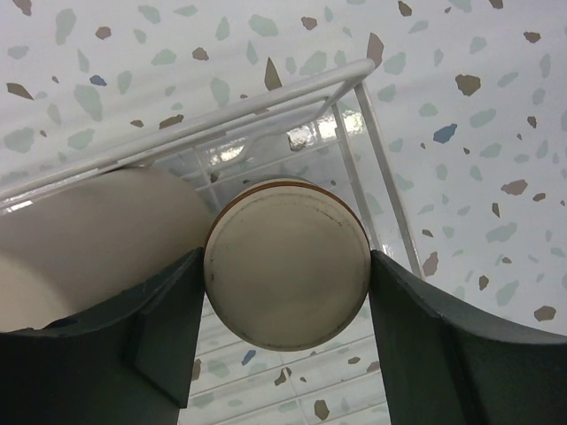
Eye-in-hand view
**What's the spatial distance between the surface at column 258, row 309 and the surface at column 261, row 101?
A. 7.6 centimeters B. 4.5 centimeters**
A

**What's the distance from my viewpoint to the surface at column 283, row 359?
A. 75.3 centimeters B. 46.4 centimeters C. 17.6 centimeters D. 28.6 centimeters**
D

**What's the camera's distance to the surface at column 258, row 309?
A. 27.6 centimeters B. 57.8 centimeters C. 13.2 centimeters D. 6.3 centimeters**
C

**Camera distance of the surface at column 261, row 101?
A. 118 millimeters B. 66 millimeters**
A

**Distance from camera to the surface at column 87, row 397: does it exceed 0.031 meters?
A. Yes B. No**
A

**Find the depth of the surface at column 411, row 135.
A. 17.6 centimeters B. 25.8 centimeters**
B

